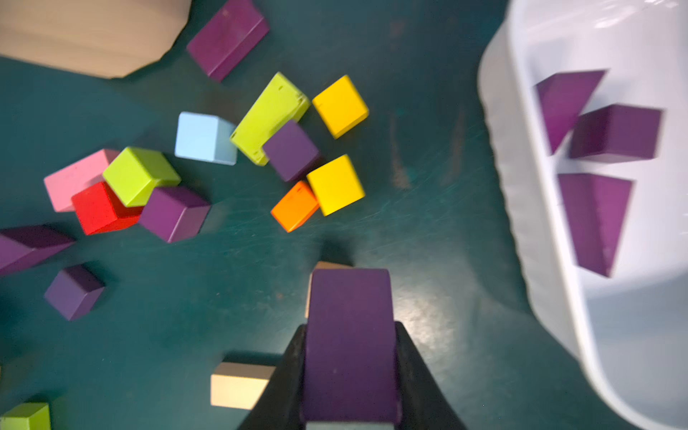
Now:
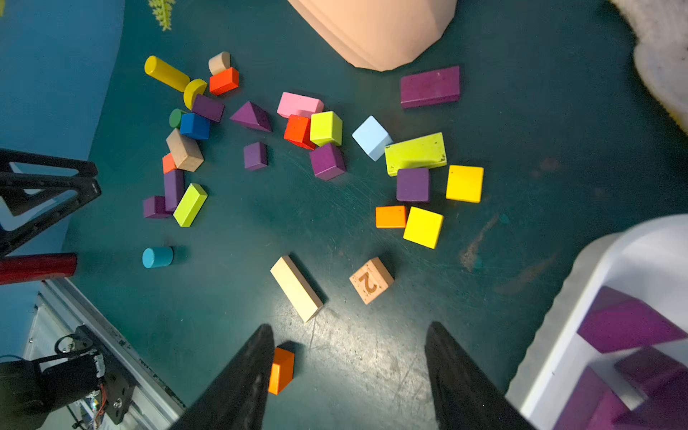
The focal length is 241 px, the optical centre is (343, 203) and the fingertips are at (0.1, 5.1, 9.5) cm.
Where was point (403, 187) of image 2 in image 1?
[283, 161]
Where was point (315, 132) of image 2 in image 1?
[125, 192]
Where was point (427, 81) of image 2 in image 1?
[218, 29]
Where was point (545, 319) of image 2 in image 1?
[500, 167]
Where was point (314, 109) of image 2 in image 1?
[105, 166]
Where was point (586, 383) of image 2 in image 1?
[568, 189]
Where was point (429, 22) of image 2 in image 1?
out of view
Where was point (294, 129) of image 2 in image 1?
[92, 212]
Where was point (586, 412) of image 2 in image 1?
[588, 212]
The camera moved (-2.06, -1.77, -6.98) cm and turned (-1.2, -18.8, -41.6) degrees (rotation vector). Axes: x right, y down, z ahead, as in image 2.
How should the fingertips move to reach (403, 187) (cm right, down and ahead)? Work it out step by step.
Match in image 1: (283, 161)
Lens distortion: small
With the camera's turn undone = (283, 161) rotated by (1.2, 18.8, 41.6) degrees = (401, 155)
Parallax in y = 155 − 187 = -32 px
Pixels from centre = 155 − 203 = -48 px
Depth = (focal length × move down − pixels from centre × move ahead) / parallax = (241 × (-1.77) − (-48) × (-6.98)) / (-32) = (-426.57 − 335.04) / (-32) = -761.61 / (-32) = 23.8 cm
Right of the camera ≈ 5.9 cm
Down from the camera ≈ -1.4 cm
Offset = (right, down, depth) − fingertips = (5.9, -1.4, 23.8) − (0.1, 5.1, 9.5) = (5.8, -6.5, 14.3) cm
Would closing now pinch that exact spot? no
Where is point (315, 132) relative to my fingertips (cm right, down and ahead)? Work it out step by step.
Match in image 1: (125, 192)
Lens distortion: small, but non-square pixels can throw off triangulation
Depth ≈ 28.4 cm
Right of the camera ≈ -3.4 cm
Down from the camera ≈ -7.8 cm
Offset = (right, down, depth) − fingertips = (-3.4, -7.8, 28.4) − (0.1, 5.1, 9.5) = (-3.5, -12.9, 18.9) cm
Would closing now pinch that exact spot? no
